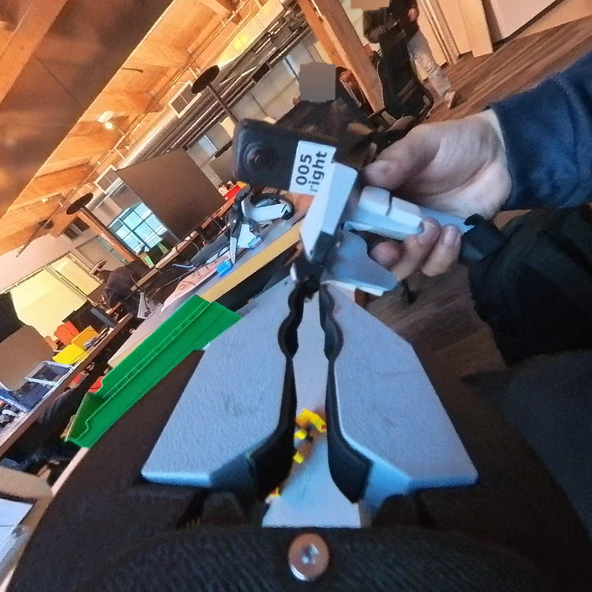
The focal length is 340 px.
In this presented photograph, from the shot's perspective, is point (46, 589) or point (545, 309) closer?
point (46, 589)

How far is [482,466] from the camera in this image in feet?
0.203

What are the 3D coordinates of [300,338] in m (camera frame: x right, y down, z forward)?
(0.008, 0.062, 0.482)

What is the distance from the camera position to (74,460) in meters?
0.760

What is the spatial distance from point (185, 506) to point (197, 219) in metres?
1.556

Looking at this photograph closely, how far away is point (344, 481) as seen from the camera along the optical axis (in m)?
0.073

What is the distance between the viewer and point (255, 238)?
79.5 centimetres

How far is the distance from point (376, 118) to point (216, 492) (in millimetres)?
2469

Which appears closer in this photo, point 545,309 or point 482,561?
point 482,561

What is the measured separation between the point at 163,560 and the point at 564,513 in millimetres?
66

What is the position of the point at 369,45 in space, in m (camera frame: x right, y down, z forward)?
(0.990, -3.287, 4.705)

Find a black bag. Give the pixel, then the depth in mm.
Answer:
(545,272), 692 mm

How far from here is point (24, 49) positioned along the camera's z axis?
363.4 centimetres

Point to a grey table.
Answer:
[302, 497]

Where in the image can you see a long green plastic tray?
(152, 369)

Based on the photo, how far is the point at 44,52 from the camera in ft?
12.228

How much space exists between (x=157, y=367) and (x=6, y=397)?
6.048ft

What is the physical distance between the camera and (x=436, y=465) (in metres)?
0.063

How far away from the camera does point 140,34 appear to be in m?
3.686
